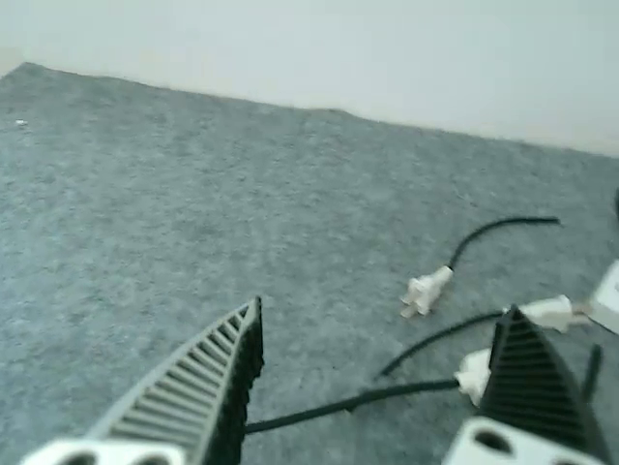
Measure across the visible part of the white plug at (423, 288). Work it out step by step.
Physical span: about 3.8 cm
Edges: (405, 317), (435, 271)
Span in pixels = sqrt((435 - 405)^2 + (317 - 271)^2) = 55 px
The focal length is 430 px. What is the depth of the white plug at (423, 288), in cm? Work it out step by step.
Depth = focal length * physical span / span in pixels = 430 * 3.8 / 55 = 29.7 cm
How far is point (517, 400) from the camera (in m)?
0.084
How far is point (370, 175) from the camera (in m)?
0.394
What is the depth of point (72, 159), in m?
0.398
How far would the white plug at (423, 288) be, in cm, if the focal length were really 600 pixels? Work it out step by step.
Depth = focal length * physical span / span in pixels = 600 * 3.8 / 55 = 41.5 cm
